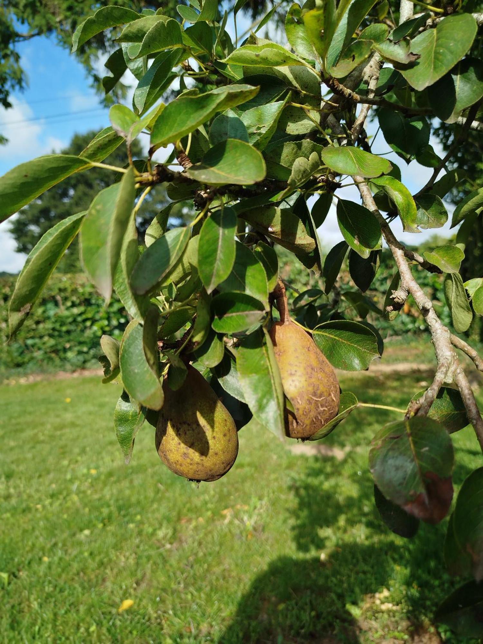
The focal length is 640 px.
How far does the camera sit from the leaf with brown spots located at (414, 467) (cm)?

I'd estimate 39.5 cm.

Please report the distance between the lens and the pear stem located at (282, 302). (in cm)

It's about 52.1 cm away.

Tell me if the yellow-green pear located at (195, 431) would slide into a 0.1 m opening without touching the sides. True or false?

true

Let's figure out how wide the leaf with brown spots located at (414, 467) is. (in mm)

Roughly 50 mm.

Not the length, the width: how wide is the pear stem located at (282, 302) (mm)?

The pear stem located at (282, 302): about 8 mm.

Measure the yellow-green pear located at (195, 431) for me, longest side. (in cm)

Roughly 9.3 cm at its longest.

